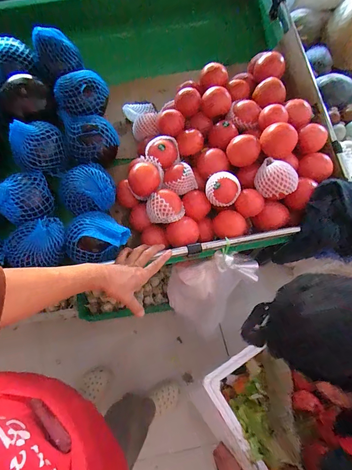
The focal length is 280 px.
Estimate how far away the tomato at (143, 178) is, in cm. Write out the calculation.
Edge pixels: (141, 156), (141, 200)
True span ≈ 10.0 cm
Apparent span = 200 − 156 = 44 px
Depth = focal length × true span ÷ apparent span = 280 × 10.0 ÷ 44 = 63.6 cm
